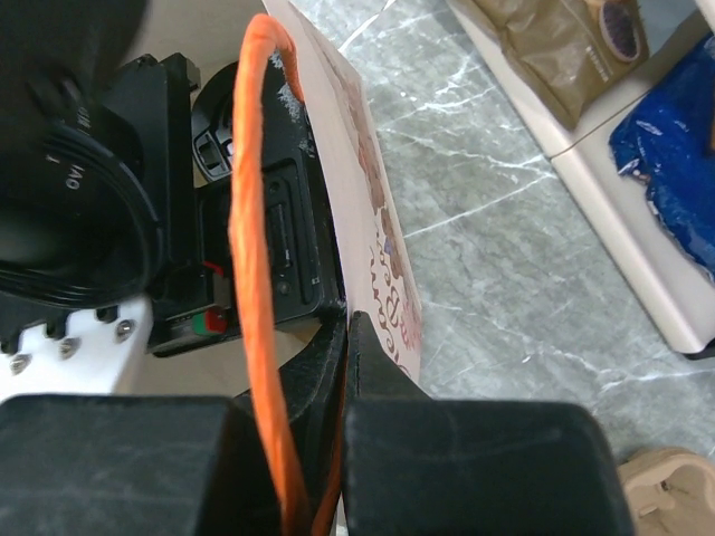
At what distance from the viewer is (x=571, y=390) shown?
0.435 metres

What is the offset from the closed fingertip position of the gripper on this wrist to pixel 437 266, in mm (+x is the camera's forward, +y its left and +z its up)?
(270, -73, 18)

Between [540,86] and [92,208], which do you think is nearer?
[92,208]

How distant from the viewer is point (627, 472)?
39.1 centimetres

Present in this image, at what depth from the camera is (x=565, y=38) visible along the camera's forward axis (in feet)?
1.153

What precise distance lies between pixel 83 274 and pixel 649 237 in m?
0.442

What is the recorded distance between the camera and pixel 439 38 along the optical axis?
1.334ft

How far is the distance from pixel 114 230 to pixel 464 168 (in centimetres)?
34.8

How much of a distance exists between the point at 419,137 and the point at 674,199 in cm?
22.1

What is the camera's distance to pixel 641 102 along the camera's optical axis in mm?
378

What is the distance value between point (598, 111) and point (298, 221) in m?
0.373

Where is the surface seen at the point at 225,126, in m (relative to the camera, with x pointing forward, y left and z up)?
(0.255, 0.082, 0.081)

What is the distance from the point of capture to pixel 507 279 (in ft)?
1.392

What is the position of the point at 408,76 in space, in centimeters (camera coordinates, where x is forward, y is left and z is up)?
(40.7, -4.0, 17.6)

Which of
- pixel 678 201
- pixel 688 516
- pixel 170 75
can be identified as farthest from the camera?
pixel 688 516

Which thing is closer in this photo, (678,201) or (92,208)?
(92,208)

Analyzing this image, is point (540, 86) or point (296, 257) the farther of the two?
point (540, 86)

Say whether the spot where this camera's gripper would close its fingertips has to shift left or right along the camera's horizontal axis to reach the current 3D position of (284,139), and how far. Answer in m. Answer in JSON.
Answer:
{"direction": "left", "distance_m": 0.020}

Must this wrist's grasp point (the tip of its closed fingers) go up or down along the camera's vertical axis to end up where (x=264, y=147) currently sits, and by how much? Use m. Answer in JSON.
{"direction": "up", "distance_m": 0.055}

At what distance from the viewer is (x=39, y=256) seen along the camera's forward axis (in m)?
0.107

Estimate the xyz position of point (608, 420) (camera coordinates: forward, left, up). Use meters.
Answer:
(0.439, -0.245, -0.156)

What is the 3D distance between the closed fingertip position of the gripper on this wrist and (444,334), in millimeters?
290

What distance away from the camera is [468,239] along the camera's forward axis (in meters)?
0.420

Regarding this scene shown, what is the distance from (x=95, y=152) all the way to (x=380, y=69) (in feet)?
1.131

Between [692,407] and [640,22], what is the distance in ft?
1.216

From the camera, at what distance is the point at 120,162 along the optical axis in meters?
0.113

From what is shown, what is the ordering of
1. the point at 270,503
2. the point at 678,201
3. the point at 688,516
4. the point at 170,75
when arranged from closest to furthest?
the point at 270,503
the point at 170,75
the point at 678,201
the point at 688,516
